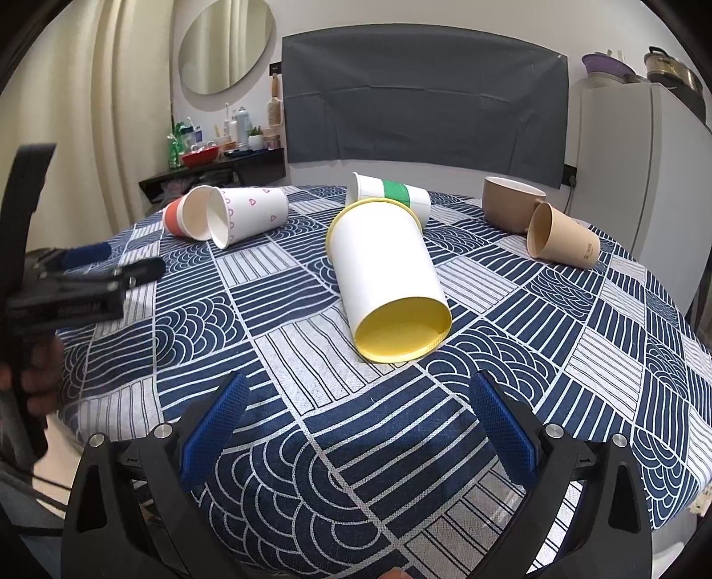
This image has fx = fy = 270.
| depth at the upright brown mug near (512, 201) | 31.0 centimeters |
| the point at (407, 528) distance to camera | 7.6 centimeters |
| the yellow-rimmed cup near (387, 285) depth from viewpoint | 13.1 centimeters |
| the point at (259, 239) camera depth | 31.7 centimeters |
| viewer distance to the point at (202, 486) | 8.6 centimeters |
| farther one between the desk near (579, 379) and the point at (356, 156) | the point at (356, 156) |
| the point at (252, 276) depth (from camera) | 24.2 centimeters |
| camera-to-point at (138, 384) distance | 13.1 centimeters |
